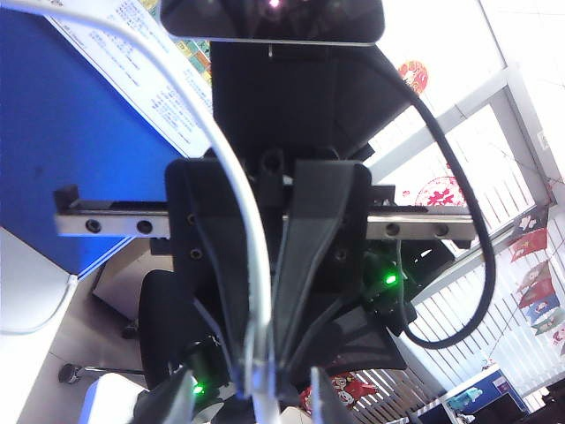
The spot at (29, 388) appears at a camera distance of 0.411 metres.
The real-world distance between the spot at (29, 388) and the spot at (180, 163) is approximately 0.396 metres.
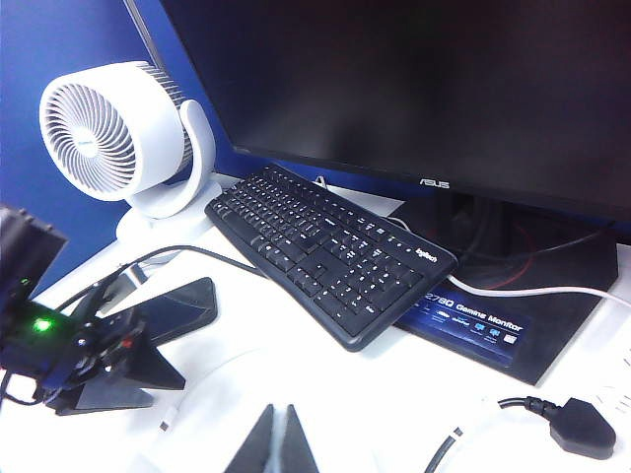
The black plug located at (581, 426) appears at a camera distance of 0.310 metres.
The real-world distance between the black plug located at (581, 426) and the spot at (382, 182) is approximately 0.408 metres.
